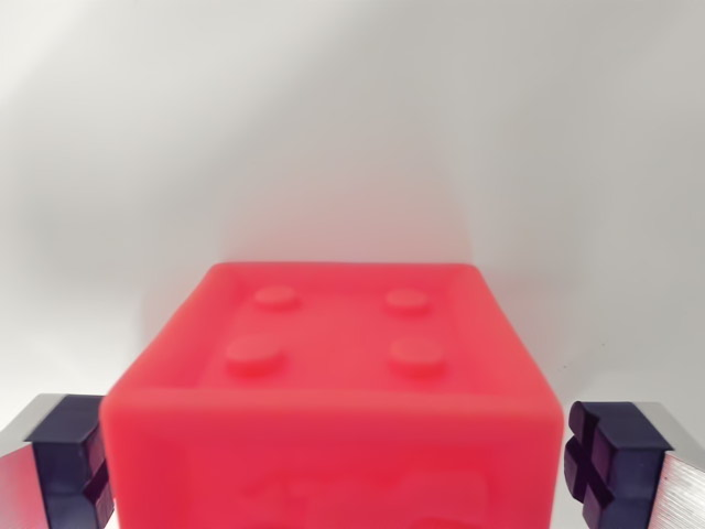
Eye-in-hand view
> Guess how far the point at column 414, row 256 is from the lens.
about 112 millimetres
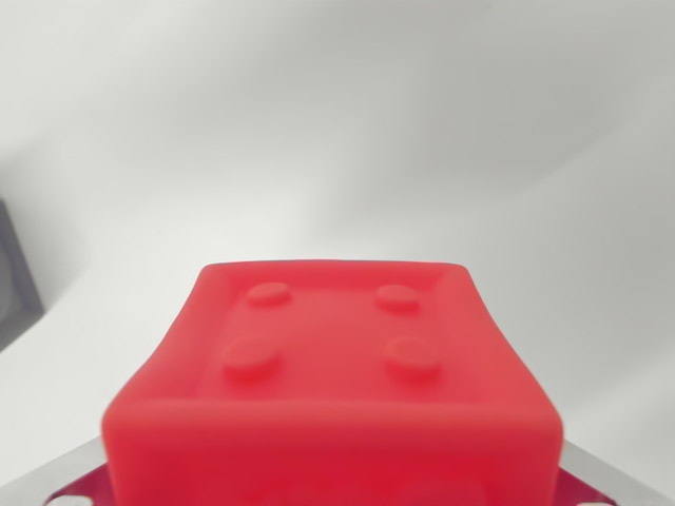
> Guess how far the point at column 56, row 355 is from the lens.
about 241 millimetres
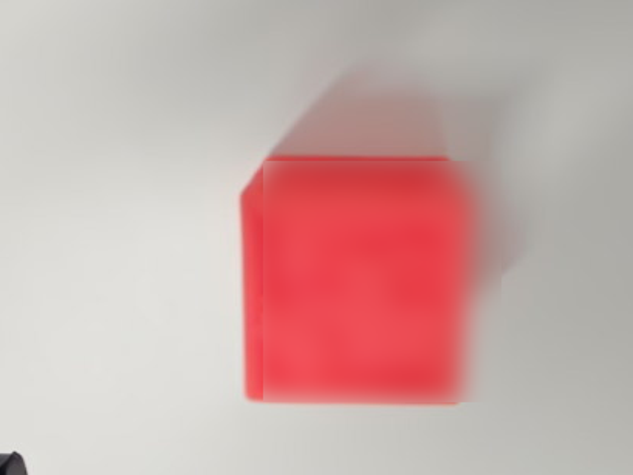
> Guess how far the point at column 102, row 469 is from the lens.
about 259 millimetres
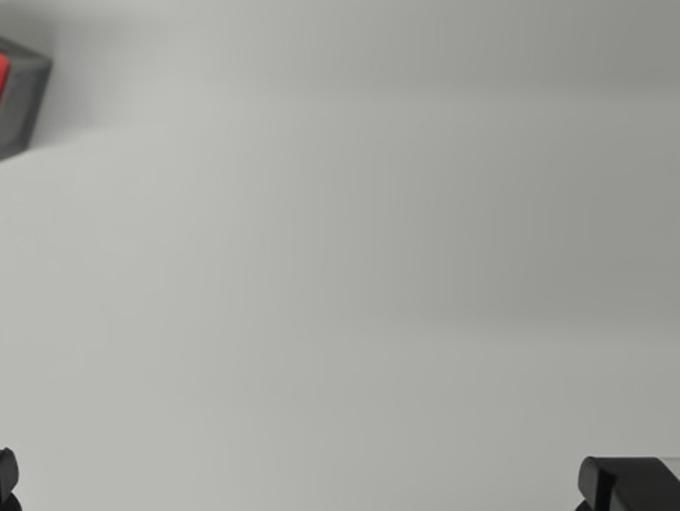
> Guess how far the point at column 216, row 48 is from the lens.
about 379 millimetres
